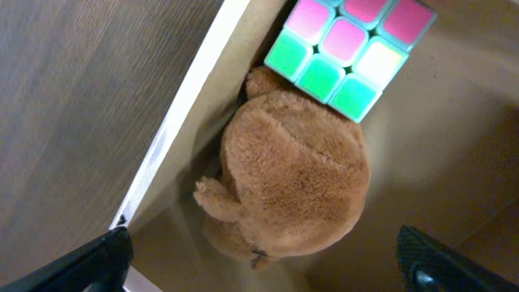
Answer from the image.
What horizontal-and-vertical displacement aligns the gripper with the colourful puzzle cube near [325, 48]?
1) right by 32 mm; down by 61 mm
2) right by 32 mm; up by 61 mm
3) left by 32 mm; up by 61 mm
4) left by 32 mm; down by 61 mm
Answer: 2
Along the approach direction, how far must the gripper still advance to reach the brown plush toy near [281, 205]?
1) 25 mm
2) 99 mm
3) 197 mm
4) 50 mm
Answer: 1
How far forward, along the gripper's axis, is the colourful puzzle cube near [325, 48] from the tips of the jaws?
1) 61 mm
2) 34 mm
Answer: 1
